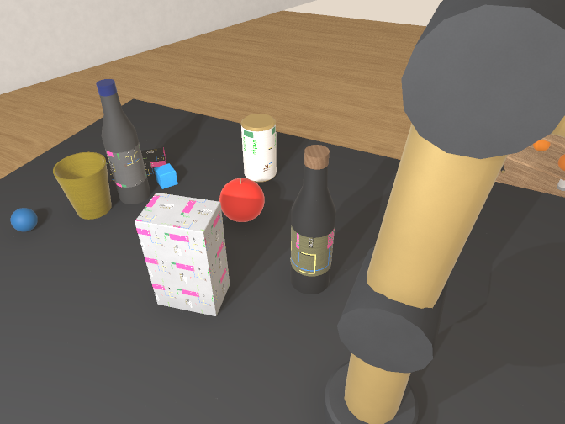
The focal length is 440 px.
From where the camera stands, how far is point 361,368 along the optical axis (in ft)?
1.430

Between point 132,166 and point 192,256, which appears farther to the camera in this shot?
point 132,166

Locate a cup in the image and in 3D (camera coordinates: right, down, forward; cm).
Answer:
(87,188), at (-33.7, -4.0, 75.0)

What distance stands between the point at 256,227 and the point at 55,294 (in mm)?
339

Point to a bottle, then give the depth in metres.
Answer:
[313, 225], 0.580 metres

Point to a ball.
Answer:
(23,219)

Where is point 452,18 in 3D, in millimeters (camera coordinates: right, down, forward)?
(79, -90, 212)

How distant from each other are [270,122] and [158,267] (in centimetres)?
36.8

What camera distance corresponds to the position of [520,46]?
0.208 meters

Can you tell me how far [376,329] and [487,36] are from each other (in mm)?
236

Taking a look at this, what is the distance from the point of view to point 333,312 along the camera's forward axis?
25.23 inches

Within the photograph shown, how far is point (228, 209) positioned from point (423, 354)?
1.510ft

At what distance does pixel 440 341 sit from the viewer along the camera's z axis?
23.81 inches

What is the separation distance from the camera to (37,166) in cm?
94.0

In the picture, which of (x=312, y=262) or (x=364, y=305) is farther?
(x=312, y=262)

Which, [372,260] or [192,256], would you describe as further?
[192,256]

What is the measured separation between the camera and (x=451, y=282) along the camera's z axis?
0.687m

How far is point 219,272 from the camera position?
61.5 cm

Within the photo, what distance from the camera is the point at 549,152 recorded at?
216.2cm

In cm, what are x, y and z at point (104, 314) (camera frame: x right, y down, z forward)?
(-26.0, 14.9, 63.5)
